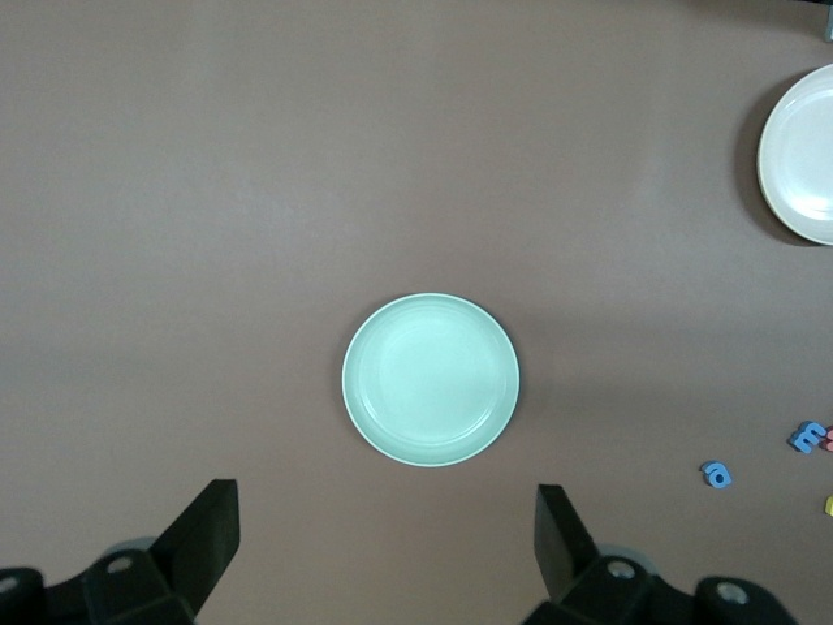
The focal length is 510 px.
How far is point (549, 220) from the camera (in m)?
0.582
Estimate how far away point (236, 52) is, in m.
0.558
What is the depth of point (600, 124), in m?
0.573
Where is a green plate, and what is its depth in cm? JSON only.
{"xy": [430, 376], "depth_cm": 59.1}
